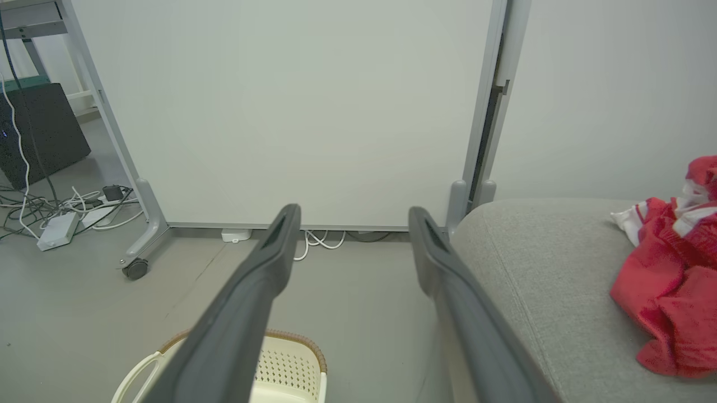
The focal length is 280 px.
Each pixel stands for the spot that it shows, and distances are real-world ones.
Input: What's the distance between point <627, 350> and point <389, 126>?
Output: Around 59.0 centimetres, point to point.
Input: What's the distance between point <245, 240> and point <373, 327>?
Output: Around 53.8 centimetres, point to point.
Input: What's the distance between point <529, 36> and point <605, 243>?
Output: Around 47.2 centimetres, point to point.
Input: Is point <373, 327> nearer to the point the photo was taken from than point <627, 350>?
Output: no
